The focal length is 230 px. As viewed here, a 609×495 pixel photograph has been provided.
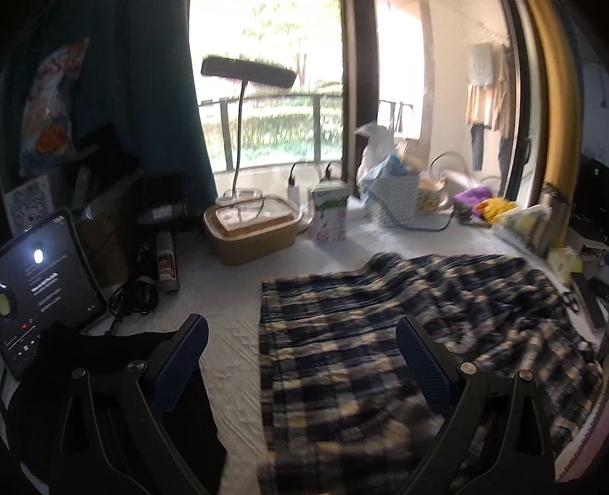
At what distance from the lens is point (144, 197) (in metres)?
0.34

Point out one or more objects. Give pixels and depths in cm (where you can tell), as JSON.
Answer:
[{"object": "tablet", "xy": [42, 282]}, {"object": "white padded table", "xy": [232, 343], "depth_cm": 24.9}, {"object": "tan lidded box", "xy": [251, 232], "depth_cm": 36.2}, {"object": "milk carton", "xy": [329, 215], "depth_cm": 40.2}]

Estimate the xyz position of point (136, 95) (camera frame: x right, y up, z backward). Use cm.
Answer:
(-28.5, 27.0, -25.4)

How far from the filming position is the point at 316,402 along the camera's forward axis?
186mm

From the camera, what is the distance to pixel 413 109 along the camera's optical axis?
177.2 cm

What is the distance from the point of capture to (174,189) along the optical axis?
355mm

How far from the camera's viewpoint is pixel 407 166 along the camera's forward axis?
0.41 meters

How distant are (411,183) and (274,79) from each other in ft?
1.07

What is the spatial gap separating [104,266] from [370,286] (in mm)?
409

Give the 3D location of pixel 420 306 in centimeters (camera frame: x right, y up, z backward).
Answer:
(14.5, -6.6, -25.6)

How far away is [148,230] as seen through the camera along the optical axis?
30.7 centimetres

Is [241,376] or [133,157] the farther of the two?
[133,157]

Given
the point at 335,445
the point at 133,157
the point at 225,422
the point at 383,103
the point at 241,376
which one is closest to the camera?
the point at 335,445

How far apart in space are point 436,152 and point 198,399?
2.51 m

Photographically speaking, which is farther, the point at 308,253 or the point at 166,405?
the point at 308,253

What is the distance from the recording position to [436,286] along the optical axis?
0.28m

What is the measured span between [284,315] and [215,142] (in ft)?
5.97

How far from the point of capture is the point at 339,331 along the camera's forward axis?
259mm
